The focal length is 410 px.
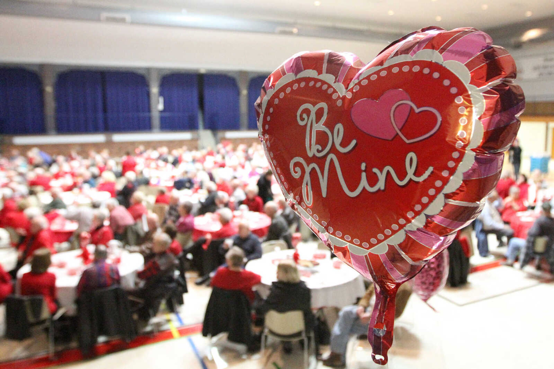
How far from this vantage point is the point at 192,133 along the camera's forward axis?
58.9 ft

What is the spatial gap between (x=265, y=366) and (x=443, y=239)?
9.80ft

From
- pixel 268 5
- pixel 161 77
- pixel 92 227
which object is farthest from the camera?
pixel 161 77

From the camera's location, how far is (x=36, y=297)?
3686 mm

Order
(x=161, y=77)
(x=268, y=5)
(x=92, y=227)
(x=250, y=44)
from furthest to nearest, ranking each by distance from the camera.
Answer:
(x=161, y=77) > (x=250, y=44) > (x=268, y=5) > (x=92, y=227)

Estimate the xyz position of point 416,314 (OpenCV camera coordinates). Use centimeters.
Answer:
(157, 147, 466)

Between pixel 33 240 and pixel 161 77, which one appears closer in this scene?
pixel 33 240

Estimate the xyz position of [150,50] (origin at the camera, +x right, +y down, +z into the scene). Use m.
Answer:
(-3.83, -4.04, 12.49)

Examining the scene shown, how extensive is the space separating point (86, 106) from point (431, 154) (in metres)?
17.4

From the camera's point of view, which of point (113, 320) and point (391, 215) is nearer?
point (391, 215)

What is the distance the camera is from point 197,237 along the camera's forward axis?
19.4ft

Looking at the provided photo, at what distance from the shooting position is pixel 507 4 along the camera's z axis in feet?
35.9

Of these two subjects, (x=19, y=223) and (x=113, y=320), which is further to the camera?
(x=19, y=223)

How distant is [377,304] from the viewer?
58.8 inches

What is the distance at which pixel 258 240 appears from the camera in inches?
194

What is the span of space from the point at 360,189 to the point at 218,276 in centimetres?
281

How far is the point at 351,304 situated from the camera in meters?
4.03

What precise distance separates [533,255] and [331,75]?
5372mm

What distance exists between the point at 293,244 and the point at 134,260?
6.14ft

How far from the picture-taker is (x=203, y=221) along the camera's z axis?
623 cm

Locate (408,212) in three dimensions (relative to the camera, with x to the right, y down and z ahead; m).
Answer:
(0.40, 0.09, 1.26)

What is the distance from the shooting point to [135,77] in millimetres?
17078

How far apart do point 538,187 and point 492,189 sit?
7689 mm
